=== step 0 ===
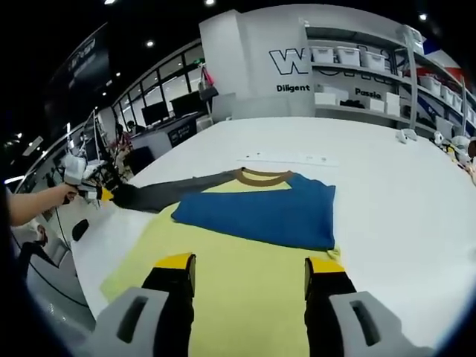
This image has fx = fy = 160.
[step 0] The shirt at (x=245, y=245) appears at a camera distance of 8.9 in.
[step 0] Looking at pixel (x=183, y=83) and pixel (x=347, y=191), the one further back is pixel (x=183, y=83).
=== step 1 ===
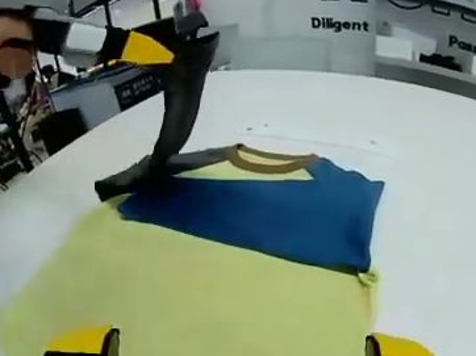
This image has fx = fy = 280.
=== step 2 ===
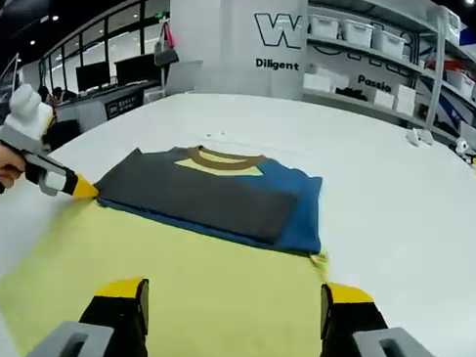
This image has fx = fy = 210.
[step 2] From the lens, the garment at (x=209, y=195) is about 10.5 in away.
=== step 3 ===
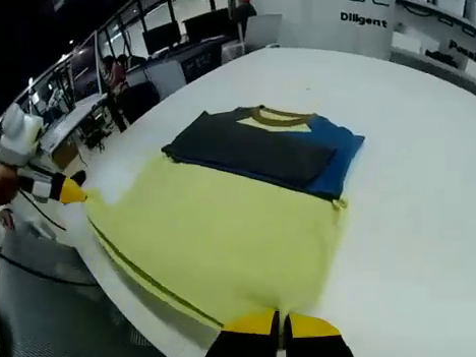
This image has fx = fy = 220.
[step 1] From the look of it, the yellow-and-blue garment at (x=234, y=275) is 9.5 in from the camera.
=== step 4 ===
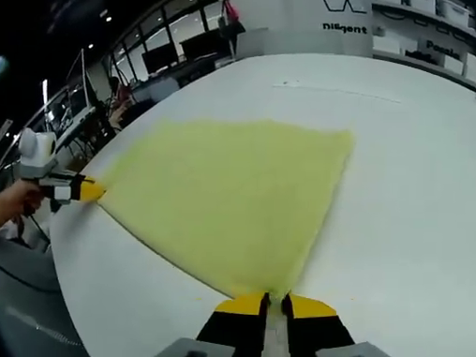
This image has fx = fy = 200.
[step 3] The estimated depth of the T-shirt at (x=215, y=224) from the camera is 9.9 in.
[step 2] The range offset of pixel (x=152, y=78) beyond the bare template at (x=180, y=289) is 88.5 in.
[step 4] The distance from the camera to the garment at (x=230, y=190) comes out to 7.5 in.
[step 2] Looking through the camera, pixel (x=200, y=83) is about 43.2 in away.
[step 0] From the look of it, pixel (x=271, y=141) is 22.2 in from the camera.
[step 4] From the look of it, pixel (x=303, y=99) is 13.0 in from the camera.
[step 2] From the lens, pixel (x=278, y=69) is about 89.0 in away.
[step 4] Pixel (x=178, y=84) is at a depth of 76.0 in.
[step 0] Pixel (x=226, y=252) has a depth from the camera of 8.7 in.
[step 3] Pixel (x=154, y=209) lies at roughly 11.6 in from the camera.
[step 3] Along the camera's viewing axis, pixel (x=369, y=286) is 6.4 in out.
